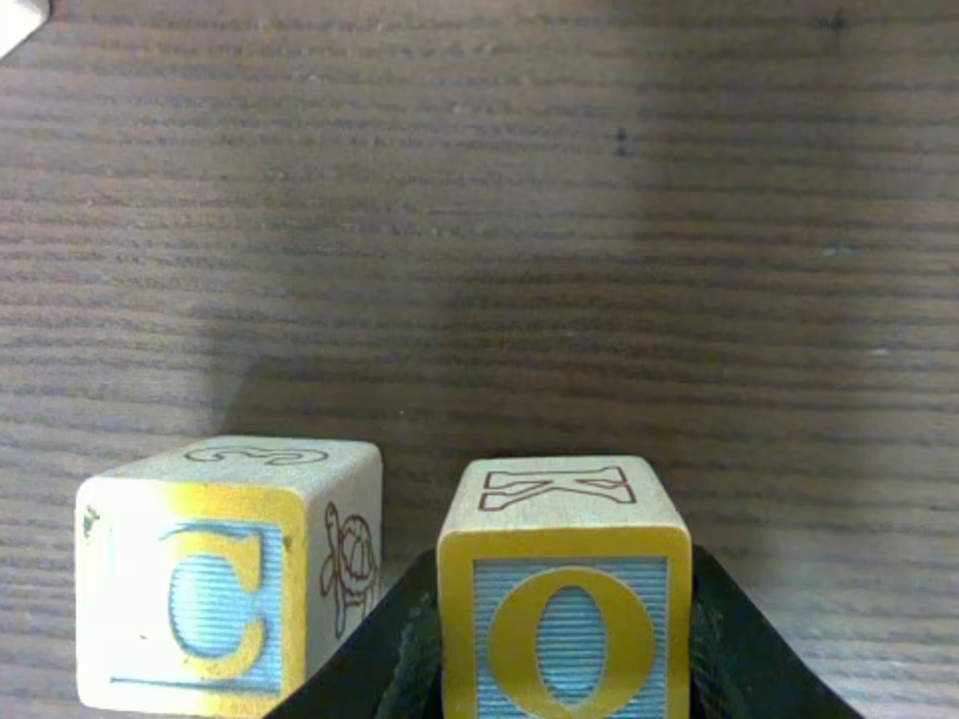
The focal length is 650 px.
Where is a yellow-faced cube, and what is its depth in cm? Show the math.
Position in the image: (562, 550)
Opposite edges: (440, 588), (690, 588)
Span in pixels = 690 - 440 = 250 px
Real span ≈ 2.9 cm
Distance from the camera = focal length · real span / span in pixels = 650 · 2.9 / 250 = 7.5 cm
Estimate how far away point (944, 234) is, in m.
0.102
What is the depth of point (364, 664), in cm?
7.0
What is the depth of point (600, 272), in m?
0.105
